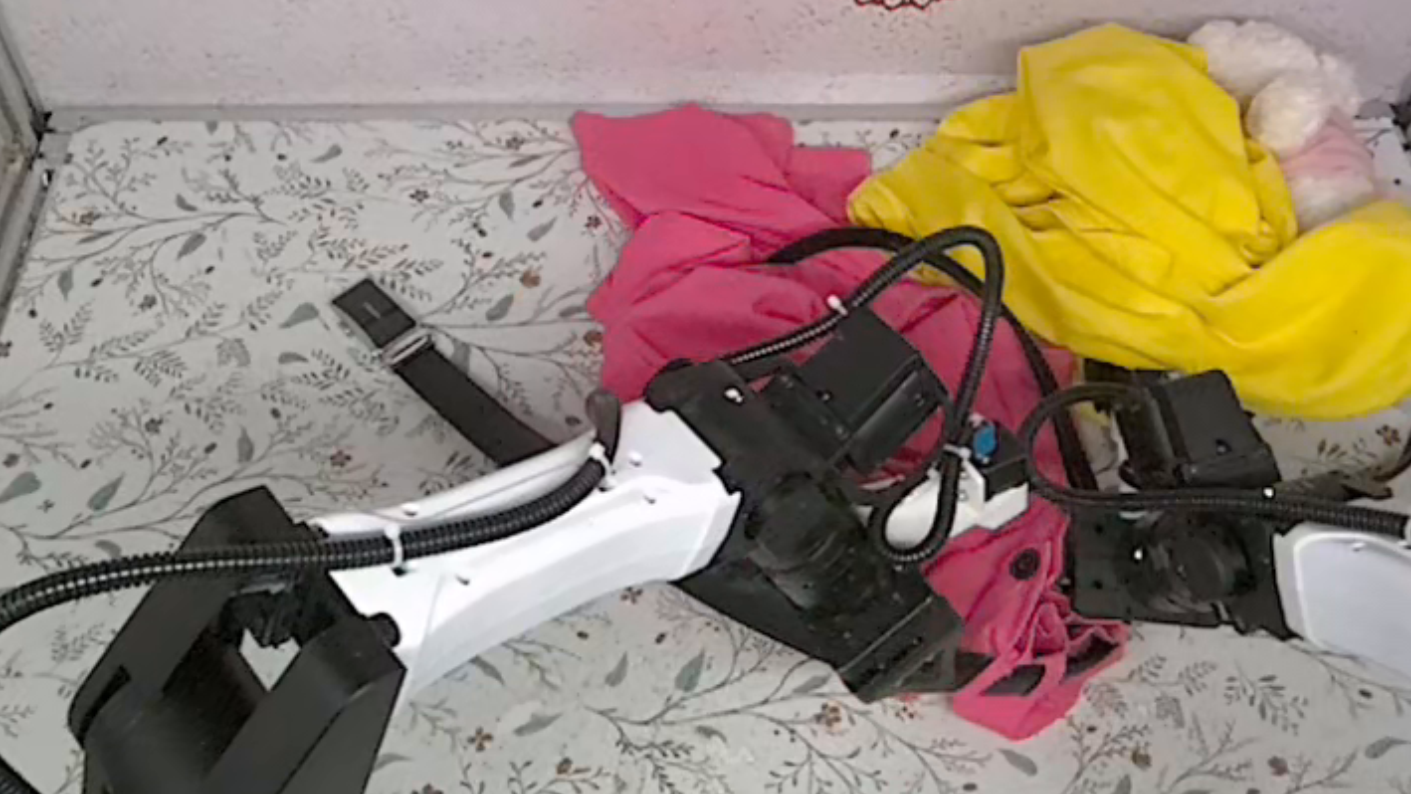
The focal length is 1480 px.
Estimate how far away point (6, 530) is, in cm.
99.2
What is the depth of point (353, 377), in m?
1.07
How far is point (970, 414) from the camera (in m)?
0.77
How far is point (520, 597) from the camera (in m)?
0.54
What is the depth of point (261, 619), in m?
0.53
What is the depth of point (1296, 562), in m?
0.65
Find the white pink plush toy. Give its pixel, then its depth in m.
(1336, 152), 1.069 m
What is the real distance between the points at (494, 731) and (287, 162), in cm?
51.6
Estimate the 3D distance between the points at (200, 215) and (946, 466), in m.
0.67
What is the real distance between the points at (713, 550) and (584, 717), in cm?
33.6
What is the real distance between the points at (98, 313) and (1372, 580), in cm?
87.6
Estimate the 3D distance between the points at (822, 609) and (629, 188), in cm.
45.6
